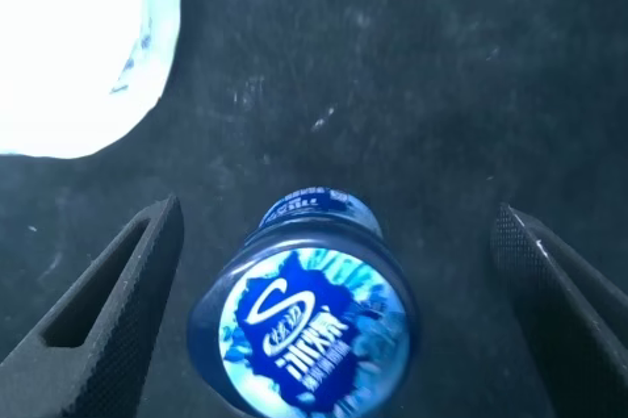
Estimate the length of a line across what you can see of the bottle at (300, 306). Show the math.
Actual size ≈ 4.4 cm
Edge pixels: (236, 257), (399, 382)
Size in the image = √((399 − 236)² + (382 − 257)²) = 205 px
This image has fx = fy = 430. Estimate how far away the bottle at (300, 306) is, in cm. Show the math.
Depth = focal length × actual size / size in the image = 430 × 4.4 / 205 = 9.2 cm
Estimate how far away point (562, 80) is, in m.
0.147
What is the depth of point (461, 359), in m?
0.174
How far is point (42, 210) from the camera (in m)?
0.171
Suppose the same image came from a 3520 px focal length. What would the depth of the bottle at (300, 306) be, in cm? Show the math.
Depth = focal length × actual size / size in the image = 3520 × 4.4 / 205 = 75.6 cm
